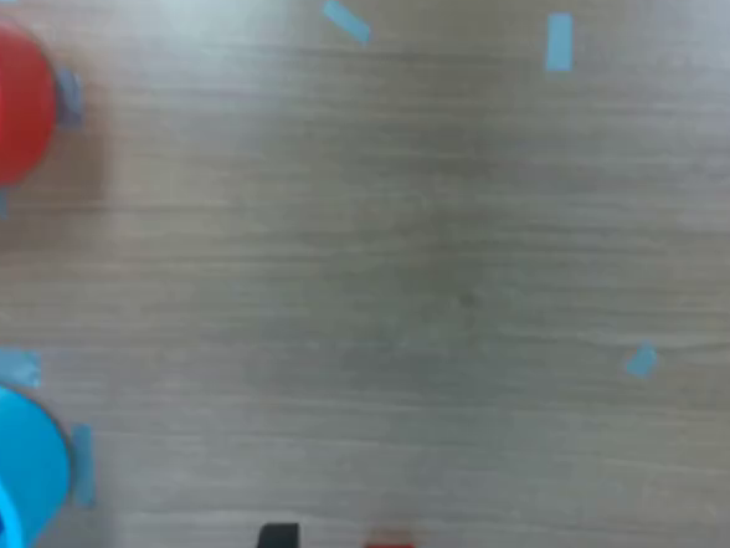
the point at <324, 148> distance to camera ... 34 centimeters
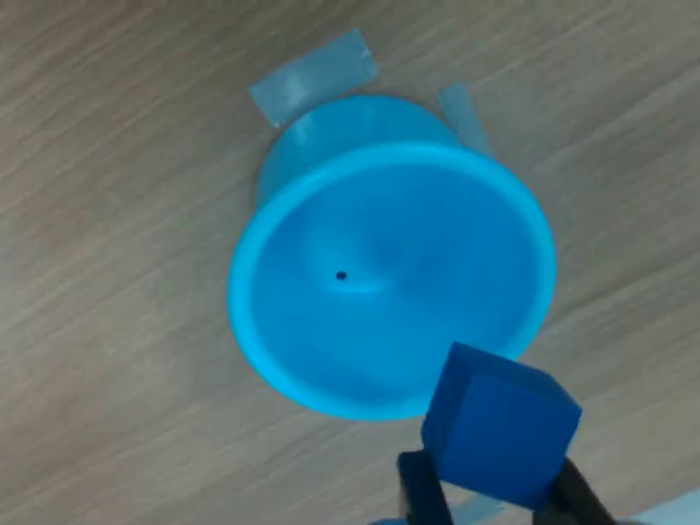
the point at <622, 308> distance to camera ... 31 centimeters
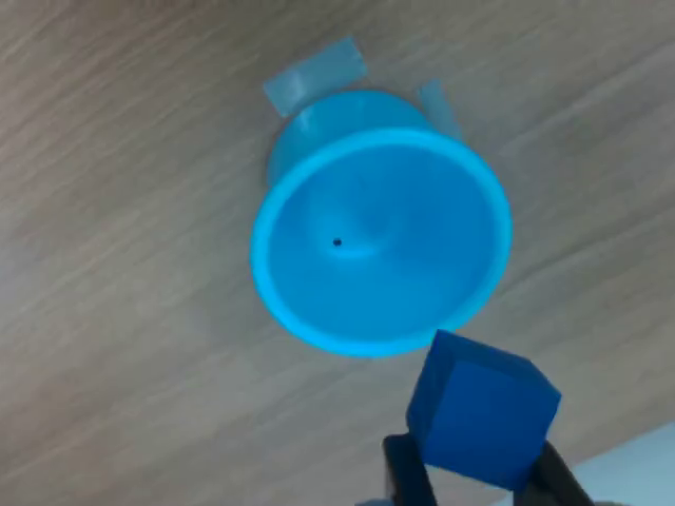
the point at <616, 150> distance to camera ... 32 centimeters
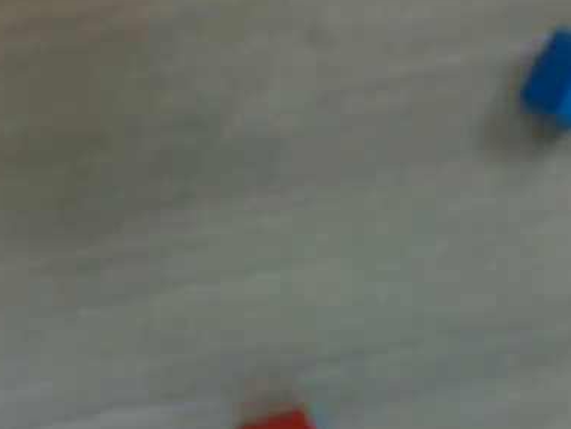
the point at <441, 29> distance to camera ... 30 centimeters
